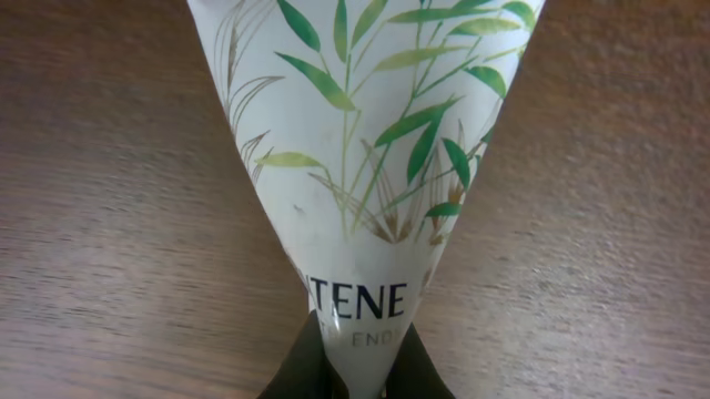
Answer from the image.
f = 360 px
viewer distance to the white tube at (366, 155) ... 68 millimetres
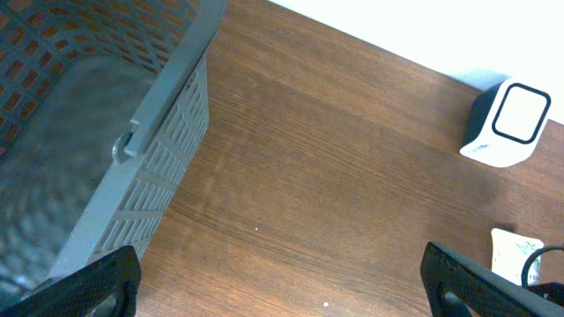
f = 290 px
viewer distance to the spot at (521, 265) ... 470 millimetres
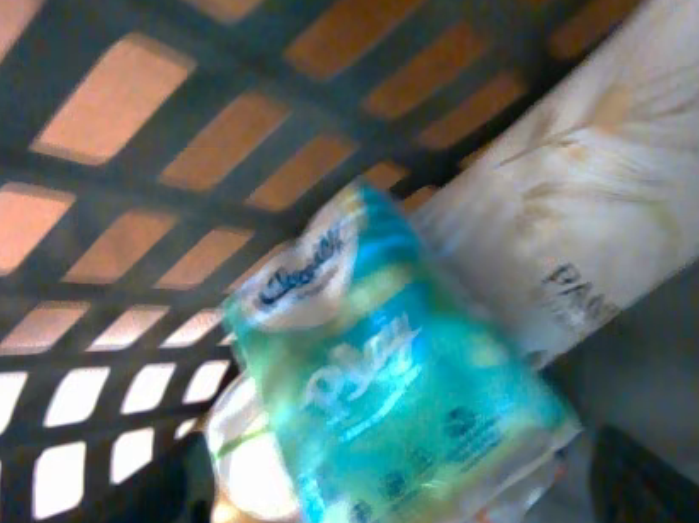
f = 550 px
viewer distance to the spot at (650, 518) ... 65 millimetres
